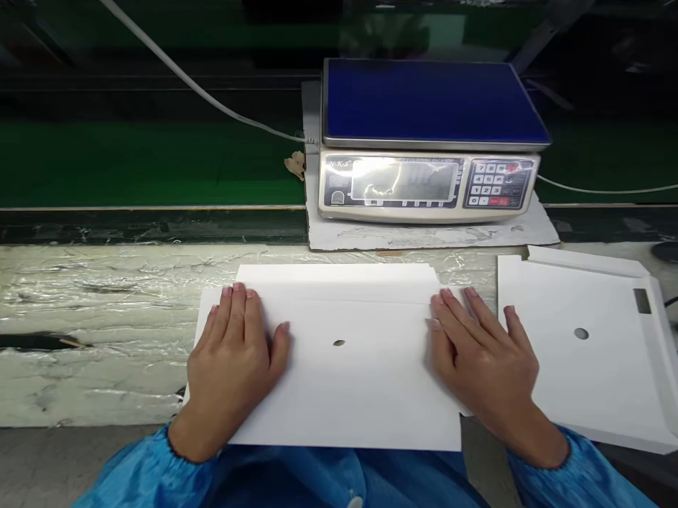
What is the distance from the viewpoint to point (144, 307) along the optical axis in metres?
0.30

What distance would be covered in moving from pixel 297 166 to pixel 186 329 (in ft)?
1.32

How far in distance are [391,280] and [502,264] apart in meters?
0.20

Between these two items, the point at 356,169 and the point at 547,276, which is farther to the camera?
the point at 547,276

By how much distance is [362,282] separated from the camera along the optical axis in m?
0.31

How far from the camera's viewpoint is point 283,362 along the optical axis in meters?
0.25

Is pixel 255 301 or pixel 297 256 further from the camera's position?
pixel 297 256

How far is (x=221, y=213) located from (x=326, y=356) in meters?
0.33

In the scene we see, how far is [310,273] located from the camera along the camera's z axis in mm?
304

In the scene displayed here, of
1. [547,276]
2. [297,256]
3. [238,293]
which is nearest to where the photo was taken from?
[238,293]

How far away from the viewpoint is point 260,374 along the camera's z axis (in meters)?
0.22

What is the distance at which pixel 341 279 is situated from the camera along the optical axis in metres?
0.31

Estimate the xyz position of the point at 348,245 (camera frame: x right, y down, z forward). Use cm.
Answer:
(1.4, -1.9, 35.1)

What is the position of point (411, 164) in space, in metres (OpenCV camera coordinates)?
(0.095, -0.158, 0.308)

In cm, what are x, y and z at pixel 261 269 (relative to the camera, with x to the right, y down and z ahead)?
(-10.7, 2.8, 29.7)

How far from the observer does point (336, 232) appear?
1.163ft

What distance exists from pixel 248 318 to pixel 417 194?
30.8 centimetres

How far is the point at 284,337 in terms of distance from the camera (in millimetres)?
263

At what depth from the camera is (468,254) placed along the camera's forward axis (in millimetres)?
382

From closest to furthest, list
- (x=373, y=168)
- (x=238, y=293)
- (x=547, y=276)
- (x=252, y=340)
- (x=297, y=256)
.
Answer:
(x=252, y=340), (x=238, y=293), (x=373, y=168), (x=297, y=256), (x=547, y=276)

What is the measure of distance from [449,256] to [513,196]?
0.448ft

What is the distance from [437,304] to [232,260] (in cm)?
30.2

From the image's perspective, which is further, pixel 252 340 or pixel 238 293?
pixel 238 293
